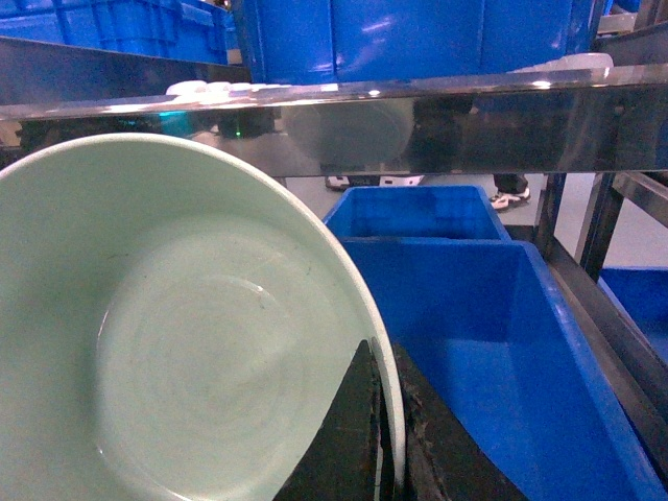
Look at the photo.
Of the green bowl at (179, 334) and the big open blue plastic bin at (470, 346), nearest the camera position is the green bowl.
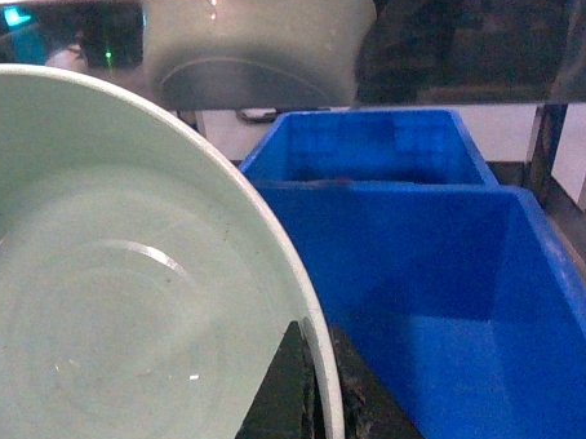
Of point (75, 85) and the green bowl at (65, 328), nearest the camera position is point (75, 85).
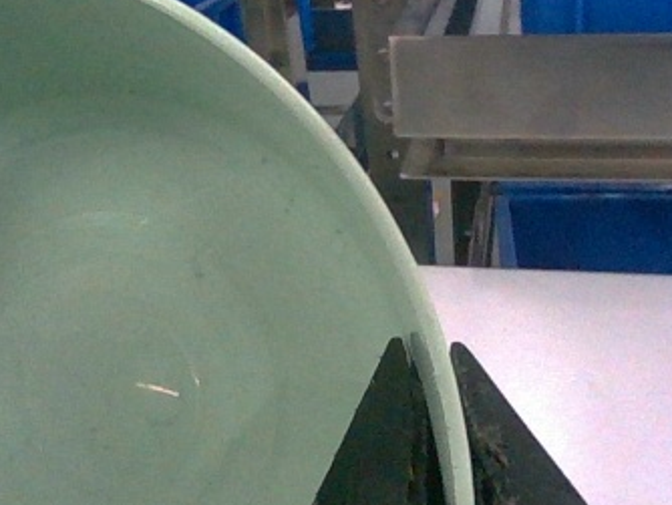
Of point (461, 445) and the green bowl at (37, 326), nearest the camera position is point (461, 445).
